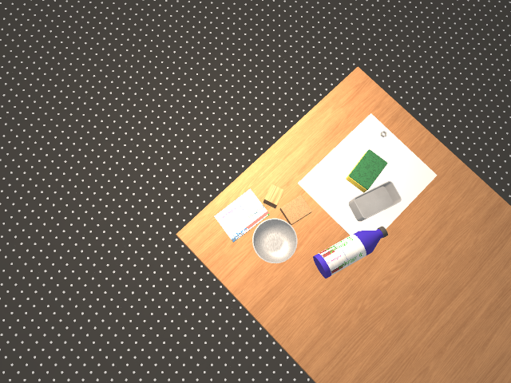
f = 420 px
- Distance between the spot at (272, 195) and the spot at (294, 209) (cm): 7.6
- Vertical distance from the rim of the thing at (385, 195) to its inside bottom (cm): 5.2
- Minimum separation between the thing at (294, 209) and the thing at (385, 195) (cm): 11.2
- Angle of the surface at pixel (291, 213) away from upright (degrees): 90
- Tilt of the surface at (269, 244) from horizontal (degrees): 0
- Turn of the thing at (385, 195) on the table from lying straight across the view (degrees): 26
